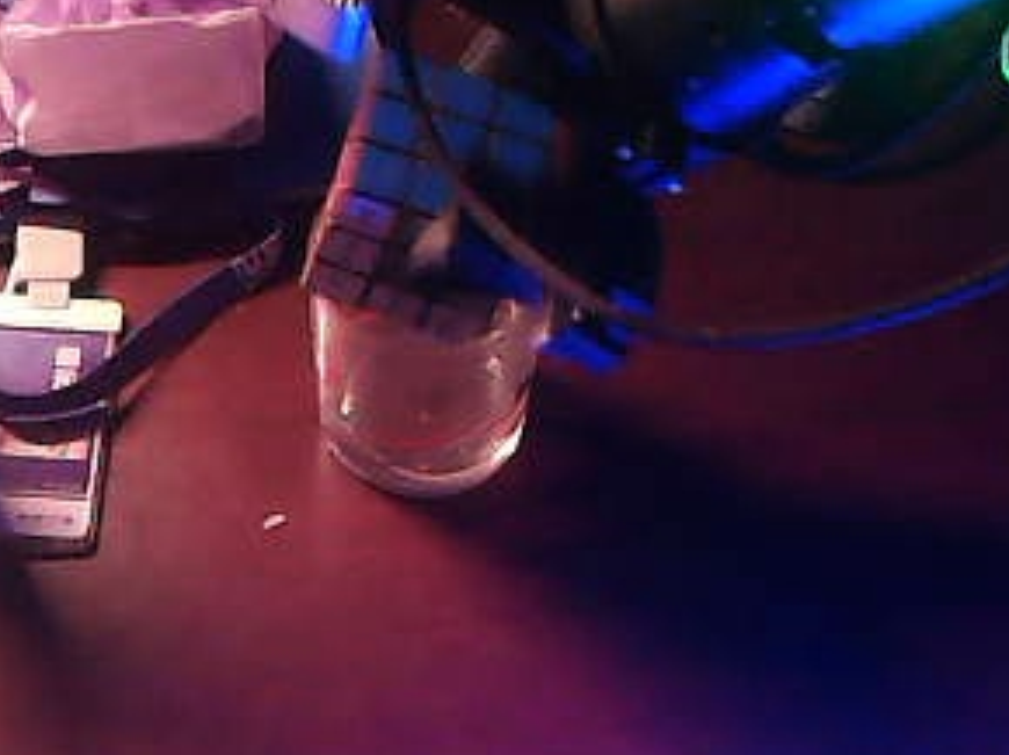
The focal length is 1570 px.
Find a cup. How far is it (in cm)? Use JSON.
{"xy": [422, 415], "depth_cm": 51.0}
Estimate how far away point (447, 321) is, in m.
0.464
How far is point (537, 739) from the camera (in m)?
0.494
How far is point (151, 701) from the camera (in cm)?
50.5
